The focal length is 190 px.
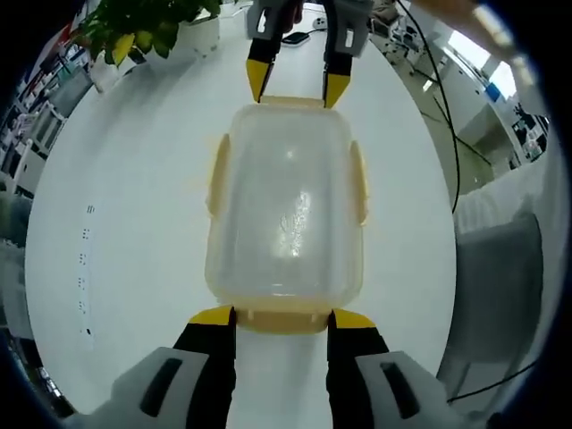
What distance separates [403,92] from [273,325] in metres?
0.496

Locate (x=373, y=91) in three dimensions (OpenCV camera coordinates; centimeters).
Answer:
(17.9, -25.6, 27.7)

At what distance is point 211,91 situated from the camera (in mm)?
254

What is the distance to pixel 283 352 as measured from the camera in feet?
0.544

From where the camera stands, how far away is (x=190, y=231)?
19.4cm

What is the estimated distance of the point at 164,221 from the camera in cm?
19.5

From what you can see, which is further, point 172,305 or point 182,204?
point 182,204

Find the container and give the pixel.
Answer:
[284, 210]

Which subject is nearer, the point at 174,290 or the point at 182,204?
the point at 174,290

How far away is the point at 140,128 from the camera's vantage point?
9.14 inches

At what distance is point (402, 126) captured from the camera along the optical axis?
256mm

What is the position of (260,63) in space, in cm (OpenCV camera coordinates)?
(-1.9, -13.5, 12.0)

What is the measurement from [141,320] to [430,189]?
0.448 metres

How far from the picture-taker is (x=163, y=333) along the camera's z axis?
0.161 m

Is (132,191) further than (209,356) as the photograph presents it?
Yes

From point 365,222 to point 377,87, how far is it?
309mm

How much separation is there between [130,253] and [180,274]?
0.085 metres

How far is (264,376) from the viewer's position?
15.6cm
